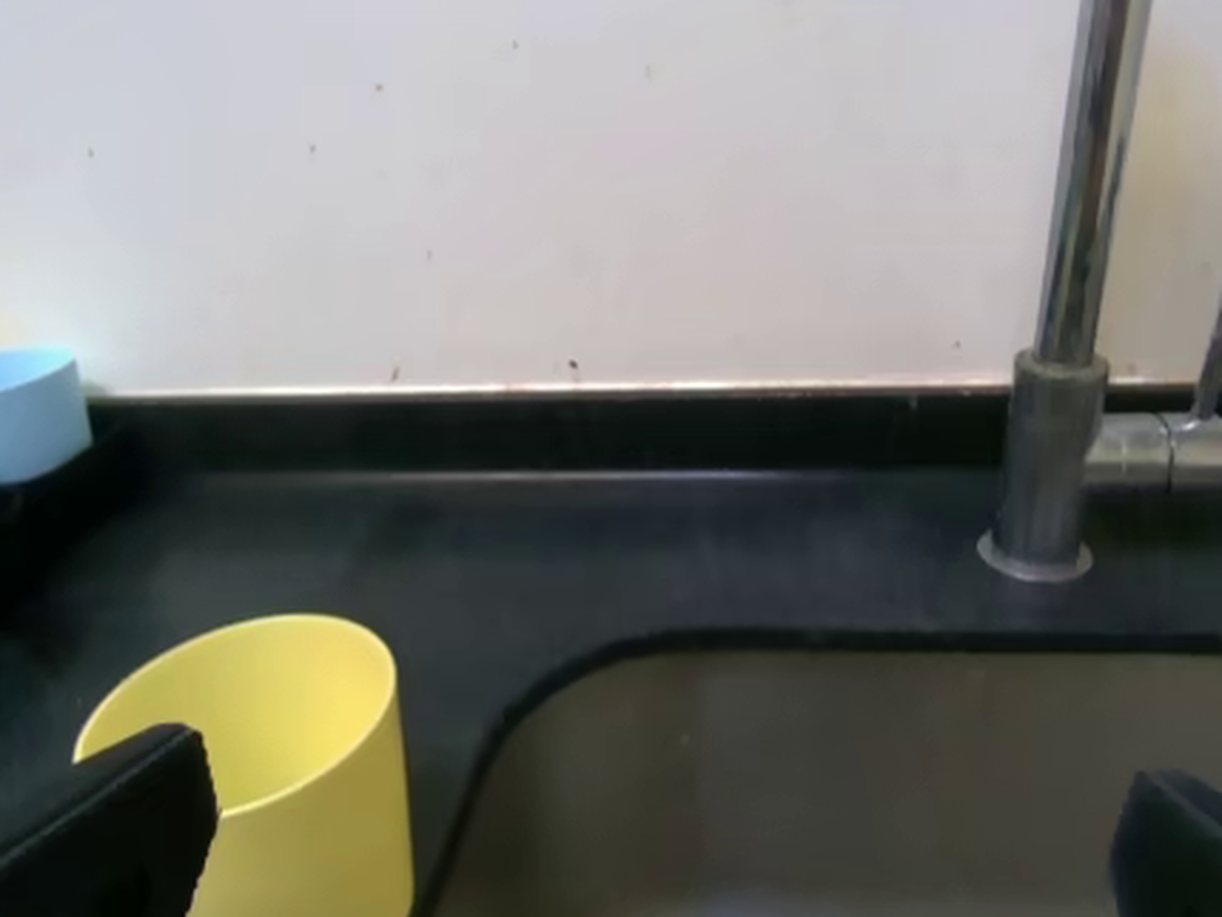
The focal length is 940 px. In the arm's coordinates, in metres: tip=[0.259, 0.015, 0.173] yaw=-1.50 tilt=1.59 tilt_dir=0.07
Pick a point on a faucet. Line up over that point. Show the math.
Faucet: pixel (1075, 448)
Going straight down, the gripper lands: below the image
Gap right in the image ≈ 0.164 m
Gap up in the image ≈ 0.291 m
Image right, in the arm's axes = (cos(yaw), sin(yaw)) = (cos(-1.50), sin(-1.50)) = (0.071, -0.997)
Image up, in the arm's axes = (-sin(yaw), cos(yaw)) = (0.997, 0.071)
Move = gap right * image right + gap up * image up = 0.164 * (0.071, -0.997) + 0.291 * (0.997, 0.071) = (0.302, -0.143) m
Goal = tip + move = (0.259, 0.015) + (0.302, -0.143) = (0.561, -0.128) m
Distance to move = sqrt(0.302^2 + (-0.143)^2) = 0.334 m
Already lined up (within 0.02 m)? 0.334 >= 0.02, so no
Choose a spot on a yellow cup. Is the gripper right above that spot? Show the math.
Yellow cup: pixel (277, 684)
Going straight down, the gripper lands: below the image
Gap right in the image ≈ -0.123 m
Gap up in the image ≈ 0.141 m
Image right, in the arm's axes = (cos(yaw), sin(yaw)) = (cos(-1.50), sin(-1.50)) = (0.071, -0.997)
Image up, in the arm's axes = (-sin(yaw), cos(yaw)) = (0.997, 0.071)
Move = gap right * image right + gap up * image up = -0.123 * (0.071, -0.997) + 0.141 * (0.997, 0.071) = (0.132, 0.133) m
Goal = tip + move = (0.259, 0.015) + (0.132, 0.133) = (0.391, 0.148) m
Distance to move = sqrt(0.132^2 + 0.133^2) = 0.187 m
Lined up (within 0.02 m)? 0.187 >= 0.02, so no
